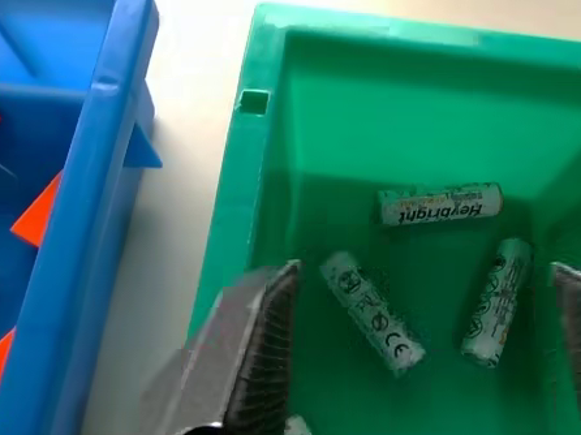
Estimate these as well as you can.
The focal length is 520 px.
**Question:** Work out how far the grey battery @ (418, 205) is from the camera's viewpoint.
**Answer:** 21.2 centimetres

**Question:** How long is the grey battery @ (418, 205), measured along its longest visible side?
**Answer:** 5.3 centimetres

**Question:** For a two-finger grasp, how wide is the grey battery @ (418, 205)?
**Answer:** 1.4 centimetres

